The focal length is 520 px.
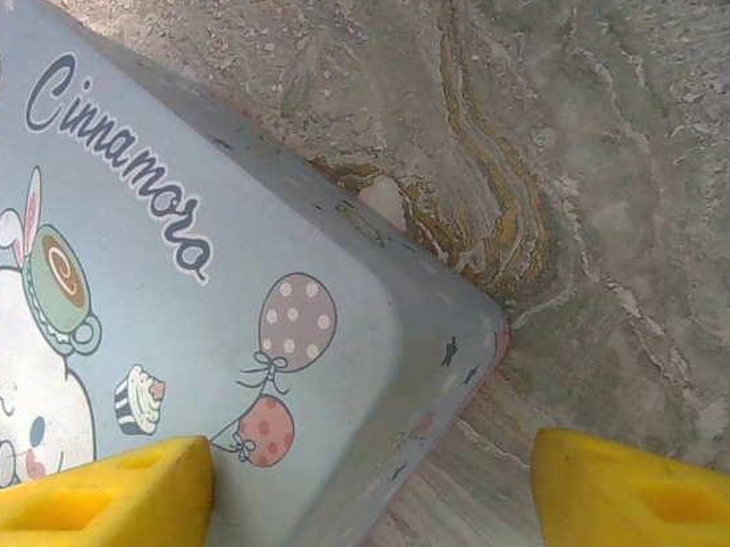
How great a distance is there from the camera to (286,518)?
0.08 meters

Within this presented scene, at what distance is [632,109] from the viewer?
0.429 ft

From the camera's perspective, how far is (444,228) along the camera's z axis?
155mm

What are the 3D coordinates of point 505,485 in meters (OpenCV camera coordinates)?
(0.038, 0.058, 0.141)

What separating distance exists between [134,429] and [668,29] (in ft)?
0.51

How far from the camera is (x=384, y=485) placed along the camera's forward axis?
0.12 m

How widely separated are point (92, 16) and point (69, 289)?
8.23 inches

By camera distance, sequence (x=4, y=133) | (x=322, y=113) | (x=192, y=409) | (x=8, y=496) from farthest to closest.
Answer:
(x=322, y=113)
(x=4, y=133)
(x=192, y=409)
(x=8, y=496)

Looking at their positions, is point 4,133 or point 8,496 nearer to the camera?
point 8,496

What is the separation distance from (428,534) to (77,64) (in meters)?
0.15

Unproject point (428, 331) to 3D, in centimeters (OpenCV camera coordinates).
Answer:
(1.0, 0.9, 8.4)

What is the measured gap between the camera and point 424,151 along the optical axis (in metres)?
0.16

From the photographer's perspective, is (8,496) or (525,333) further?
(525,333)

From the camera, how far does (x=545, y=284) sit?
0.456ft

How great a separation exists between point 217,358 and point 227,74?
151 mm

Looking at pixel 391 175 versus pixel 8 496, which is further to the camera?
pixel 391 175

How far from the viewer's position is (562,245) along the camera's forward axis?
138 millimetres

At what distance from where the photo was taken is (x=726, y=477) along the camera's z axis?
0.07 m

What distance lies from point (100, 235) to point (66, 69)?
45 mm

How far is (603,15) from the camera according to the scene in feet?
0.45

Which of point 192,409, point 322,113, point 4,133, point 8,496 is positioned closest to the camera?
point 8,496

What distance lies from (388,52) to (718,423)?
0.14 m

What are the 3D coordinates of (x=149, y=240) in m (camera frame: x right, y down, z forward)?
(-0.043, -0.007, 0.103)
